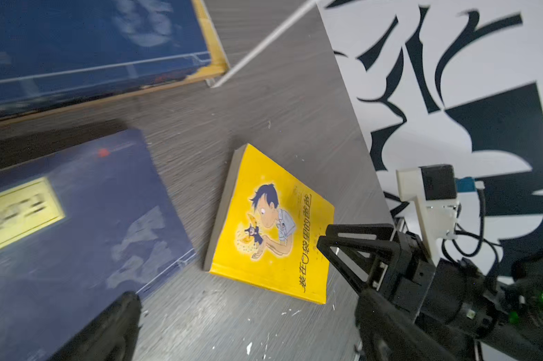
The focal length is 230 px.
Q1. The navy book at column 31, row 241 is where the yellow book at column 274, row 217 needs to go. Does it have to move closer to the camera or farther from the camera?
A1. Closer.

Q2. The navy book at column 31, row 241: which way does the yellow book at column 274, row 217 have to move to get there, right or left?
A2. Left.

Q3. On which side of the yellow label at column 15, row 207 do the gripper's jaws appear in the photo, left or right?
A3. Right.

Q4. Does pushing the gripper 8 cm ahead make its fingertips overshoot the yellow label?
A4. Yes.

